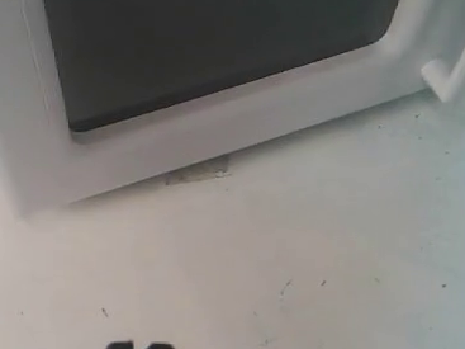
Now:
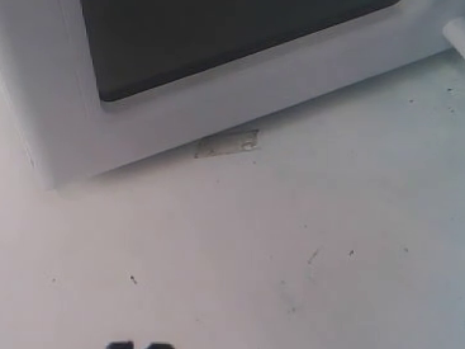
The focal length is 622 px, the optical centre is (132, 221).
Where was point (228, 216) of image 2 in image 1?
[201, 246]
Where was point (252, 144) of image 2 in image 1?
[224, 170]
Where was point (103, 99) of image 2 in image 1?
[73, 129]
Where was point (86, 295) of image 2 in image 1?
[56, 329]
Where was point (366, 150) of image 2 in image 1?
[338, 179]
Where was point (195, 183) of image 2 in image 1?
[168, 212]
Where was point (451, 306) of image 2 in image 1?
[425, 340]
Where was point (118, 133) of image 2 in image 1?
[89, 163]
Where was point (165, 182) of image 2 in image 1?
[137, 210]
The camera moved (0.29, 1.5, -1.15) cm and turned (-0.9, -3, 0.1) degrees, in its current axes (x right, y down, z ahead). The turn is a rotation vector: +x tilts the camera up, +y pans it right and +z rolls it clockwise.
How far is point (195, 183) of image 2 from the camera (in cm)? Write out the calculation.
In image 1: (168, 212)
Lens distortion: small
With the camera's turn undone = (168, 212) rotated by (0.9, 3, -0.1) degrees = (201, 202)
Disparity in y = 202 − 183 = 19 px
Pixels from centre = 202 − 221 = -19 px
Depth = (focal length × move down − pixels from centre × move ahead) / disparity = (622 × 1.5 − (-19) × (-1.15)) / 19 = (933 − 21.85) / 19 = 911.15 / 19 = 48.0 cm
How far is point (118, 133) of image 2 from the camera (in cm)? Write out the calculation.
In image 1: (89, 163)
Lens distortion: small
With the camera's turn undone = (89, 163) rotated by (0.9, 3, -0.1) degrees = (121, 153)
Disparity in y = 153 − 133 = 20 px
Pixels from centre = 153 − 221 = -68 px
Depth = (focal length × move down − pixels from centre × move ahead) / disparity = (622 × 1.5 − (-68) × (-1.15)) / 20 = (933 − 78.2) / 20 = 854.8 / 20 = 42.7 cm
